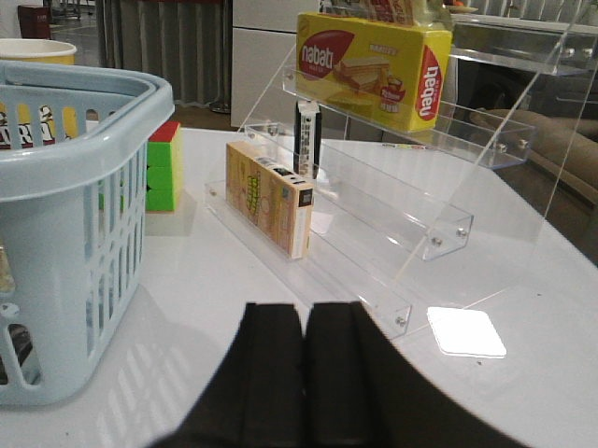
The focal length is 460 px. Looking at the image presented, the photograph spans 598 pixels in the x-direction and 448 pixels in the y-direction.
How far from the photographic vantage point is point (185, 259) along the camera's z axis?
47.7 centimetres

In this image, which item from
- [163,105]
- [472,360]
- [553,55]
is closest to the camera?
[163,105]

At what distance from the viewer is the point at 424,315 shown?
1.386 feet

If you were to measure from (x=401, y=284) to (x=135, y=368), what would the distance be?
0.261m

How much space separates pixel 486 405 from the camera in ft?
1.105

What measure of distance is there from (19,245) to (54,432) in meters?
0.136

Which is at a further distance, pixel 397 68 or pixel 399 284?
pixel 399 284

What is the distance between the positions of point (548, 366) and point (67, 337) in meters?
0.360

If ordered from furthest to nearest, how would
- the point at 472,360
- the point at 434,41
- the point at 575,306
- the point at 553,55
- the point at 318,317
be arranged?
1. the point at 575,306
2. the point at 434,41
3. the point at 472,360
4. the point at 553,55
5. the point at 318,317

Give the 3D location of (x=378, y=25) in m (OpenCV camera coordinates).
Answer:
(0.078, -0.178, 0.438)

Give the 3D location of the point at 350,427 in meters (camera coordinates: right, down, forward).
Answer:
(0.009, 0.034, 0.074)

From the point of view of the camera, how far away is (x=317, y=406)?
0.259 feet

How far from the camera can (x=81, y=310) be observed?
0.279m

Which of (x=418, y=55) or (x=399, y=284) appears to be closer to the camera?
(x=418, y=55)

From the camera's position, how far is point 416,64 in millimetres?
412

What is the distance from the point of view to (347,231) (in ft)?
1.820

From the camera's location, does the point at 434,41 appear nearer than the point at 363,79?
Yes

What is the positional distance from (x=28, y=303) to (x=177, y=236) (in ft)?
0.872

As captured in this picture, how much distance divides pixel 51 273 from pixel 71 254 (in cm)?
1.3

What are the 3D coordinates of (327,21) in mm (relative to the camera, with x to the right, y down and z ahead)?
(34, -206, 496)

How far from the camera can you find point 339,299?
438mm

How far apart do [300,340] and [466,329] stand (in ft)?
1.166

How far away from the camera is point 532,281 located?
1.612 ft
